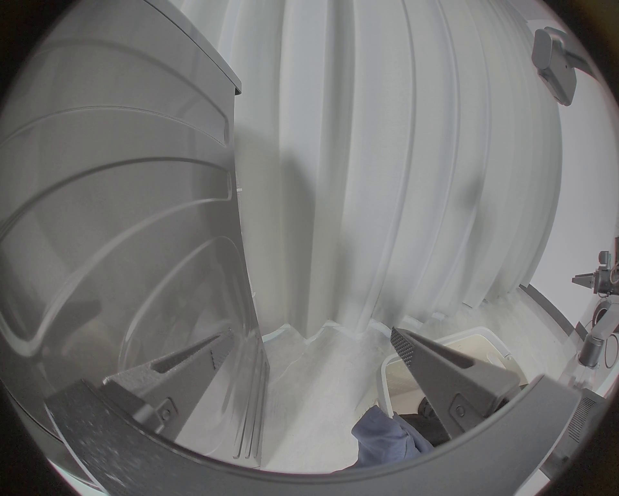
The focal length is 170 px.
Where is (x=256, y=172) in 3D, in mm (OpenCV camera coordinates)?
(-139, -196, 406)

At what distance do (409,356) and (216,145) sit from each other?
291mm

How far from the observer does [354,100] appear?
388mm

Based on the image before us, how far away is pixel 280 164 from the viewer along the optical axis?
45.2 cm

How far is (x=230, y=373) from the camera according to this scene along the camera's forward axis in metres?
0.217

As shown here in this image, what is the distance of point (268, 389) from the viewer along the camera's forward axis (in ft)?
1.566

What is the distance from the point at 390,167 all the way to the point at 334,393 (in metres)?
0.751

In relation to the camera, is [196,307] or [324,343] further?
[324,343]

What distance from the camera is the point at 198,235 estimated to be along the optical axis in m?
0.168

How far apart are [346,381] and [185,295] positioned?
0.638 meters

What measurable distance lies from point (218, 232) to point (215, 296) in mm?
89

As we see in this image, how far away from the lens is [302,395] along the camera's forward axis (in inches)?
18.29

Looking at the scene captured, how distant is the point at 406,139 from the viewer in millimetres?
357

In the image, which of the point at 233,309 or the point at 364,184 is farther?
the point at 364,184

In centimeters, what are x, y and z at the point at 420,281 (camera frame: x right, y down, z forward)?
(42.2, 12.9, 56.0)

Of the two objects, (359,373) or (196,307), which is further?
(359,373)

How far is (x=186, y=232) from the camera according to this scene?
0.477 feet

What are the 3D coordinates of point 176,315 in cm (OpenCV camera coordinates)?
(-12.2, 6.2, 12.3)

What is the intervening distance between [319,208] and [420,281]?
0.478 metres

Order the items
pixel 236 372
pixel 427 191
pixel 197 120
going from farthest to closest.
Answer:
pixel 427 191, pixel 236 372, pixel 197 120

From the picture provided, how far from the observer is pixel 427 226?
0.492 m

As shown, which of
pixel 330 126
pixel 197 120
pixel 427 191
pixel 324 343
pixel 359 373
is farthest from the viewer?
pixel 324 343

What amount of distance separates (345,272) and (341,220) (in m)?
0.199
